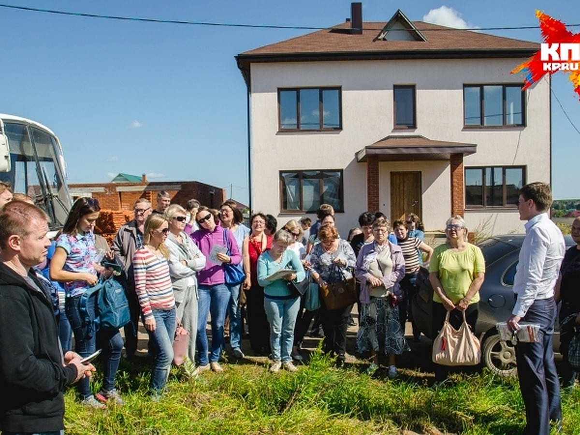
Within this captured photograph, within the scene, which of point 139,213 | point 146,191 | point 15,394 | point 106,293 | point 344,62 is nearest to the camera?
point 15,394

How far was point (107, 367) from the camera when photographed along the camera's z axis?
507 centimetres

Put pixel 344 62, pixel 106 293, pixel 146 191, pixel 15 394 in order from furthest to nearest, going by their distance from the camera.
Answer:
pixel 146 191 > pixel 344 62 > pixel 106 293 > pixel 15 394

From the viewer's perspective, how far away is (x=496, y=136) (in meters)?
19.9

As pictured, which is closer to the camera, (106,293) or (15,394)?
(15,394)

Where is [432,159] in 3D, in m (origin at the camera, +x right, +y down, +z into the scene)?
(5.28, -2.15, 19.56)

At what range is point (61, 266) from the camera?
4.70 m

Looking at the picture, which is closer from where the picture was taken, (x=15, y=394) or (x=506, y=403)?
(x=15, y=394)

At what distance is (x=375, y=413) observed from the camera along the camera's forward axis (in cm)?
482

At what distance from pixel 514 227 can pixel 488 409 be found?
16307 mm

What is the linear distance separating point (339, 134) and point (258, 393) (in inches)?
614

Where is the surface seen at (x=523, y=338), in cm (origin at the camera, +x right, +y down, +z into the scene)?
(180, 93, 408)

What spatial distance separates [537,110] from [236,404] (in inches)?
737

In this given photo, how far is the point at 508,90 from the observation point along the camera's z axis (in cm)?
1995

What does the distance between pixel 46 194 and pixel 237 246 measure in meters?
3.48

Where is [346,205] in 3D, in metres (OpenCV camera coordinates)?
(2.11, -0.46, 19.83)

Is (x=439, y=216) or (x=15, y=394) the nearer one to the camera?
(x=15, y=394)

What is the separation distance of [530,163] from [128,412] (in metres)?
18.9

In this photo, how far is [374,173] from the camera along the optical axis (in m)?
19.1

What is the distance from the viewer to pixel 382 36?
20.7 m

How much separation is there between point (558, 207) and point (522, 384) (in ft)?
107

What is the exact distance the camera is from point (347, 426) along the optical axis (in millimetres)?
4465

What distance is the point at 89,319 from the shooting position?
15.8 feet
